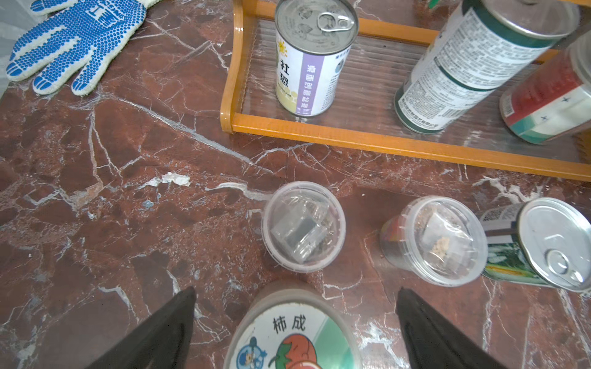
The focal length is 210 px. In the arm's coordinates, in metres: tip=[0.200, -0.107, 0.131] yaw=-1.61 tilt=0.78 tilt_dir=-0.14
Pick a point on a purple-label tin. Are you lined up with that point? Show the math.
Purple-label tin: at (311, 61)
Spot straight below the gripper: (283, 274)
Gap right in the picture ~ 0.019 m
Gap up in the picture ~ 0.167 m
Picture right, in the arm's axes = (cos(yaw), sin(yaw)) = (cos(-1.61), sin(-1.61)) = (-0.039, -0.999)
Picture up, in the arm's axes = (-sin(yaw), cos(yaw)) = (0.999, -0.039)
Move = gap right * picture right + gap up * picture up = 0.019 * (-0.039, -0.999) + 0.167 * (0.999, -0.039) = (0.166, -0.025) m
New position = tip + move = (0.200, -0.107) + (0.166, -0.025) = (0.366, -0.132) m
Distance to move = sqrt(0.166**2 + (-0.025)**2) = 0.168 m
Lined up (within 0.02 m)? 0.168 >= 0.02, so no
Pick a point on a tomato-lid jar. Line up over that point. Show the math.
Tomato-lid jar: at (294, 335)
Spot straight below the gripper: (283, 274)
Gap right in the picture ~ 0.004 m
Gap up in the picture ~ -0.025 m
Picture right, in the arm's axes = (cos(yaw), sin(yaw)) = (cos(-1.61), sin(-1.61)) = (-0.039, -0.999)
Picture up, in the arm's axes = (-sin(yaw), cos(yaw)) = (0.999, -0.039)
Move = gap right * picture right + gap up * picture up = 0.004 * (-0.039, -0.999) + (-0.025) * (0.999, -0.039) = (-0.025, -0.003) m
New position = tip + move = (0.200, -0.107) + (-0.025, -0.003) = (0.175, -0.110) m
Distance to move = sqrt((-0.025)**2 + (-0.003)**2) = 0.025 m
Already lined up (within 0.02 m)? 0.025 >= 0.02, so no
